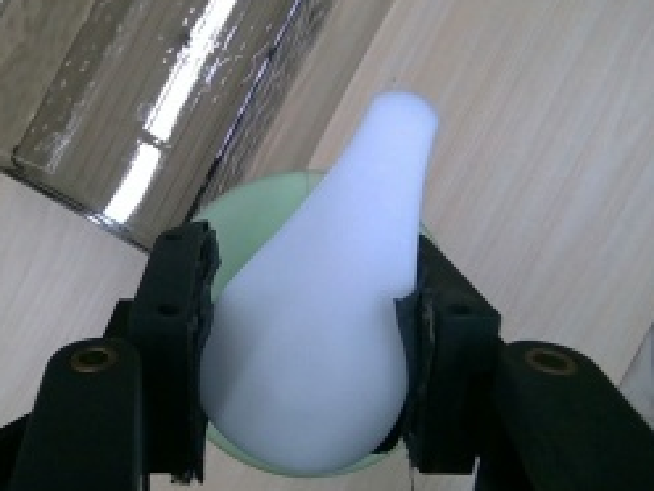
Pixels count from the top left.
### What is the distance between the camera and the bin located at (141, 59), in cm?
The bin located at (141, 59) sits about 36.9 cm away.

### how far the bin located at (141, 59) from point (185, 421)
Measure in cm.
Close to 34.3 cm.

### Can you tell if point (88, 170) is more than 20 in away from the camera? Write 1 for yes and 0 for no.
0

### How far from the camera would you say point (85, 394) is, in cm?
Somewhere near 6.2 cm.

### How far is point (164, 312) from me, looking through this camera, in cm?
7.9 cm, roughly.

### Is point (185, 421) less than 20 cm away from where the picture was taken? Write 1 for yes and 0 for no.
1

